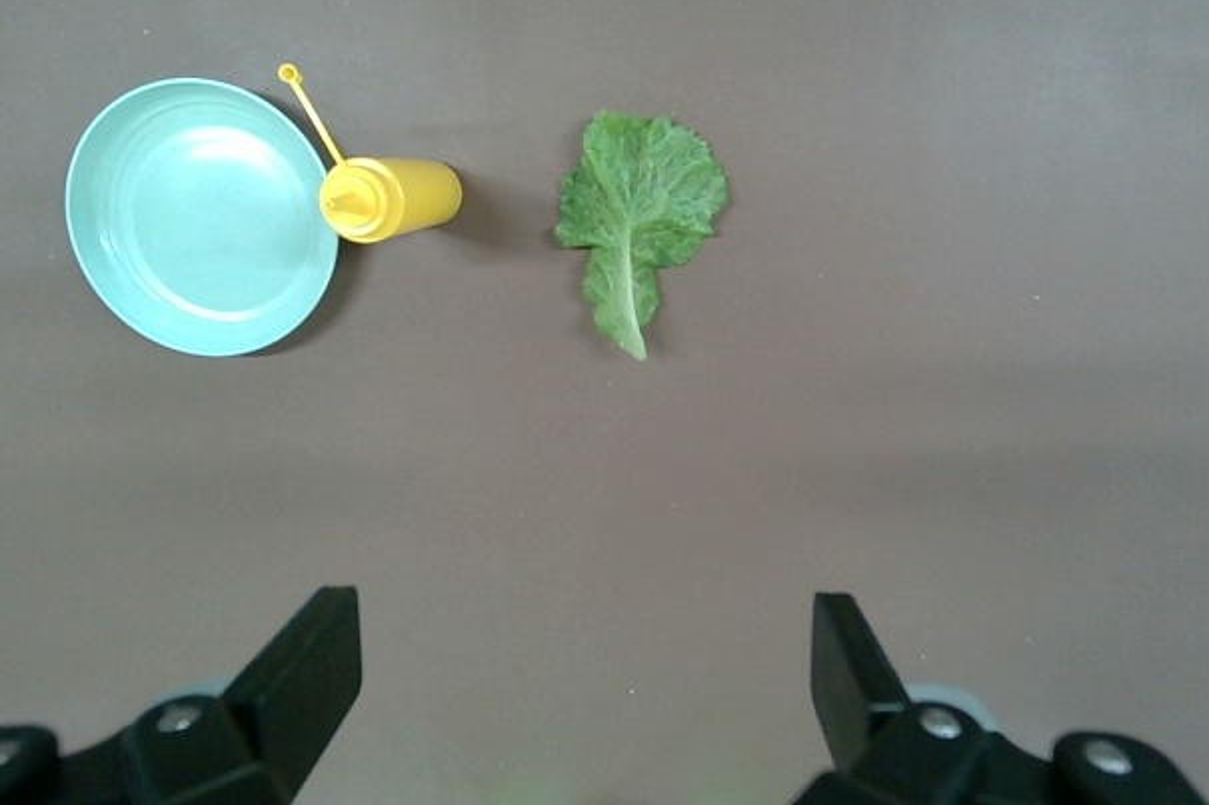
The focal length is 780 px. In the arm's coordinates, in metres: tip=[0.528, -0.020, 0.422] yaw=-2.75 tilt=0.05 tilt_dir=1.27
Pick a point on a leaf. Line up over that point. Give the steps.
Leaf: at (646, 190)
Spot straight below the gripper: (644, 321)
Offset right in the image ≈ 0.003 m
Offset up in the image ≈ 0.095 m
Image right, in the arm's axes = (cos(yaw), sin(yaw)) = (cos(-2.75), sin(-2.75)) = (-0.924, -0.382)
Image up, in the arm's axes = (-sin(yaw), cos(yaw)) = (0.382, -0.924)
Move = offset right × image right + offset up × image up = 0.003 × (-0.924, -0.382) + 0.095 × (0.382, -0.924) = (0.034, -0.089) m
Target = tip + move = (0.528, -0.020) + (0.034, -0.089) = (0.562, -0.109) m
Distance to move = √(0.034² + (-0.089)²) = 0.095 m
Lined up before the move (within 0.02 m)? 0.095 ≥ 0.02, so no
